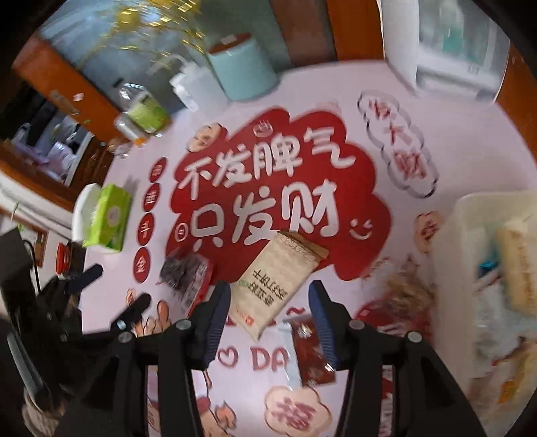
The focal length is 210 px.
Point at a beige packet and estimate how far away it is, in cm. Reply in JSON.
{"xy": [275, 285], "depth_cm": 21.7}
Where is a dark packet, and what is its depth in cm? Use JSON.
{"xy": [188, 274], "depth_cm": 26.5}
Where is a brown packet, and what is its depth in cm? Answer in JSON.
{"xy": [310, 353], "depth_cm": 18.1}
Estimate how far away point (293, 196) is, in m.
0.26
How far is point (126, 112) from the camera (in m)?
0.35
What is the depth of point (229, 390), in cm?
20.3
